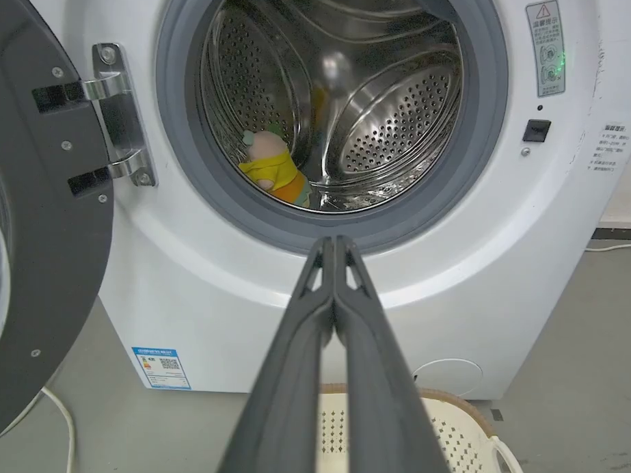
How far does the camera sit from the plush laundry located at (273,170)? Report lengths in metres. 0.556 metres from the camera.
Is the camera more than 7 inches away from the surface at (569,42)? Yes
